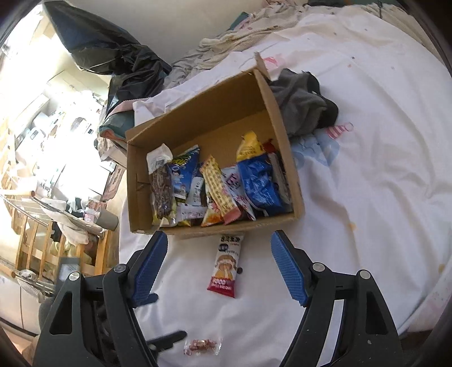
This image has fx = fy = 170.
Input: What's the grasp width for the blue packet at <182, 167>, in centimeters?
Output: It's about 5 cm across.
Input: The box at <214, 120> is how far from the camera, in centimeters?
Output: Roughly 29 cm.
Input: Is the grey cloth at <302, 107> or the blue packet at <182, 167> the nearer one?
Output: the grey cloth
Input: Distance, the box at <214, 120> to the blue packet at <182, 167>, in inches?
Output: About 4 in.
